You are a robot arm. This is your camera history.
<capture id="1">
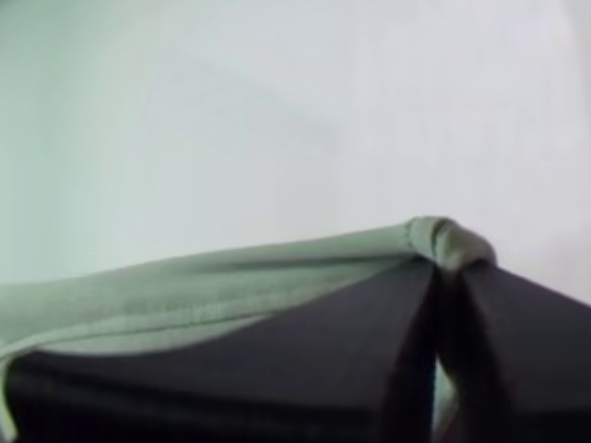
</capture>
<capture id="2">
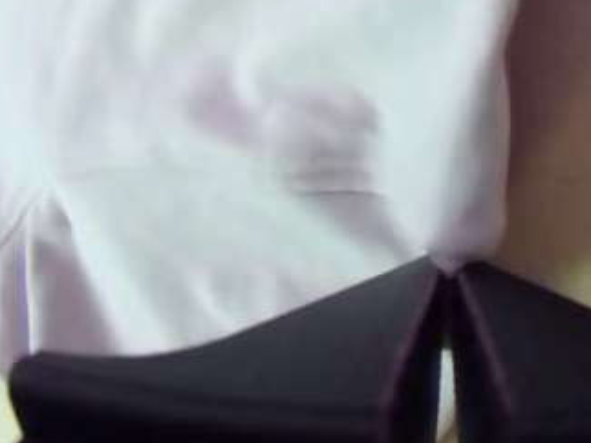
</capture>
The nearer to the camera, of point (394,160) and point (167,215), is point (394,160).
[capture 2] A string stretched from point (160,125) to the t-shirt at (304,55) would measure 4.4cm.
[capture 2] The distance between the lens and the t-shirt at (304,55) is 11.3cm.
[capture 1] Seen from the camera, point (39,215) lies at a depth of 93.5cm.
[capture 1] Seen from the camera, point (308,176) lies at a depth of 68.7cm.
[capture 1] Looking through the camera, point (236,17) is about 75.5cm away.
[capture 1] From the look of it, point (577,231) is 53.8cm from the camera.
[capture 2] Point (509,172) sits 10.5cm from the camera.
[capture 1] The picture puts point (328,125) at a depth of 67.7cm.
